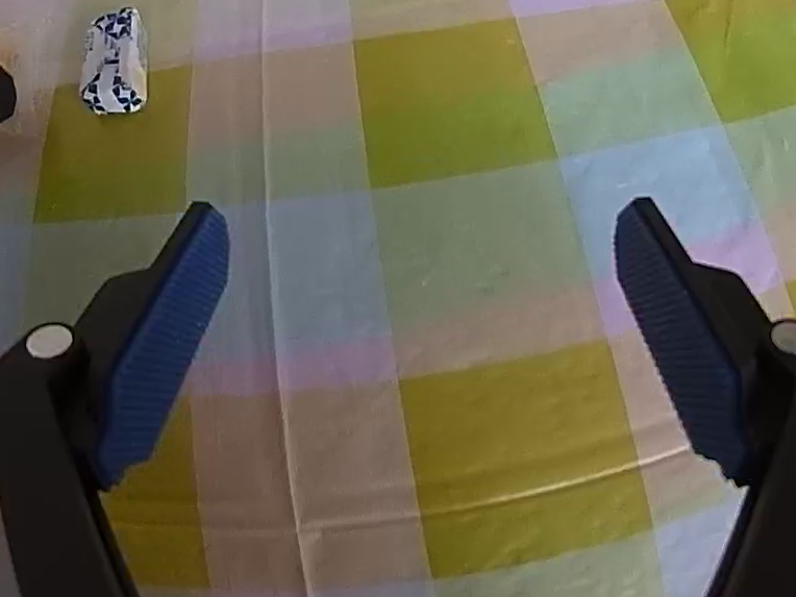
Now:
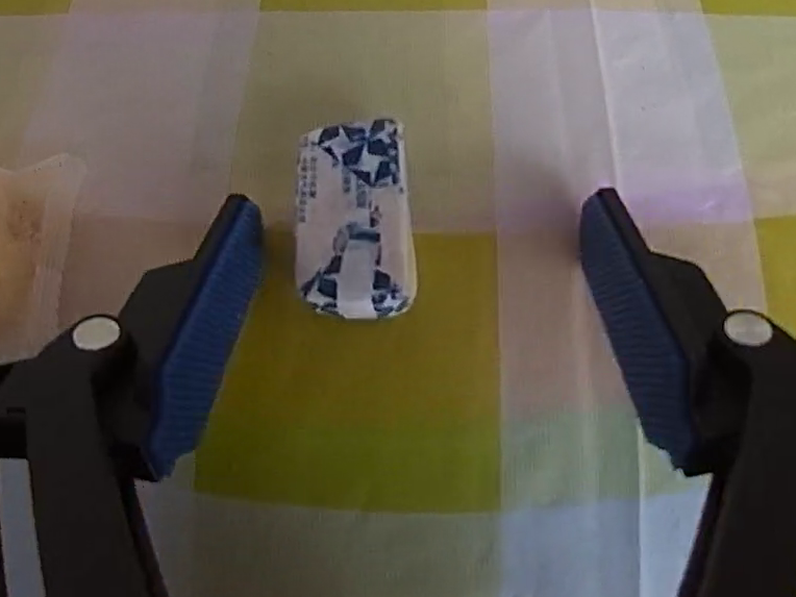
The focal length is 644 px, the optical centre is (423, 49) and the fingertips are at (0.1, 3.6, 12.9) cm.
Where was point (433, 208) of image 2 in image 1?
[163, 56]
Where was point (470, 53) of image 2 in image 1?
out of view
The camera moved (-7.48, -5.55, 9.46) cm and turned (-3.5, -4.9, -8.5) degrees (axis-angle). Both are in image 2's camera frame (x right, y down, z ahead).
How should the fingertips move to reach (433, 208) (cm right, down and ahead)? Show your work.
In image 1: (163, 56)
Lens distortion: small
Without the rotation = (163, 56) rotated by (3.5, 4.9, 8.5) degrees = (229, -16)
Disparity in y = -16 - 208 = -224 px
Pixels from centre = -16 - 49 = -65 px
Depth = (focal length × move down - pixels from centre × move ahead) / disparity = (644 × (-5.55) - (-65) × 9.46) / (-224) = (-3574.2 - (-614.9)) / (-224) = -2959.3 / (-224) = 13.2 cm
Right of the camera = (x - centre x) × depth / focal length = (433 - 423) × 13.2 / 644 = 0.2 cm
Down from the camera = (y - centre y) × depth / focal length = (208 - 49) × 13.2 / 644 = 3.3 cm
Offset = (right, down, depth) - fingertips = (0.2, 3.3, 13.2) - (0.1, 3.6, 12.9) = (0.1, -0.3, 0.3) cm
Would the fingertips close on that exact spot? yes
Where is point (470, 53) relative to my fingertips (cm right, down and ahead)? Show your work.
In image 1: out of view, so can't triangulate
Depth by eye ≈ 14.9 cm
Right of the camera = (x - centre x) × depth / focal length = (470 - 423) × 14.9 / 644 = 1.1 cm
Down from the camera = (y - centre y) × depth / focal length = (53 - 49) × 14.9 / 644 = 0.1 cm
Offset = (right, down, depth) - fingertips = (1.1, 0.1, 14.9) - (0.1, 3.6, 12.9) = (1.0, -3.5, 2.0) cm
Would the fingertips close on that exact spot? no
